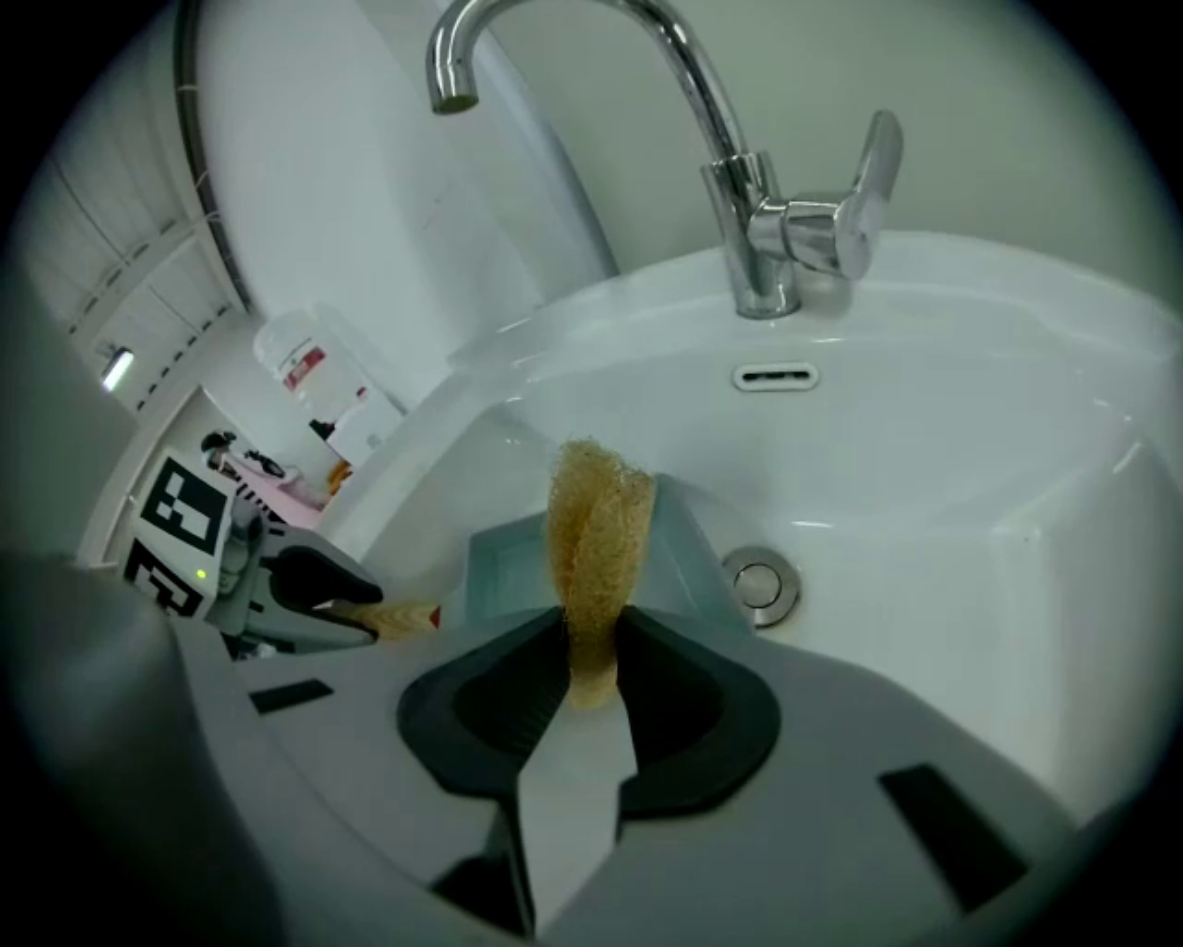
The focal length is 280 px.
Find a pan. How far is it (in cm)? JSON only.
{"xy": [538, 566], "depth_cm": 25.8}
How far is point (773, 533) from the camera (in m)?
0.205
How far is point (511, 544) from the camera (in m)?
0.268
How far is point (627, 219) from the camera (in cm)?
32.2
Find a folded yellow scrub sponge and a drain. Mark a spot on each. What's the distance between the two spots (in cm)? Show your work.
Folded yellow scrub sponge: at (601, 539), depth ~ 10.3 cm
Drain: at (758, 585), depth ~ 18.9 cm
Difference across the image ~ 14.0 cm
Depth difference = 18.9 - 10.3 = 8.6 cm
Total distance = sqrt(difference across the image**2 + depth difference**2) = sqrt(14.0**2 + 8.6**2) = 16.4 cm
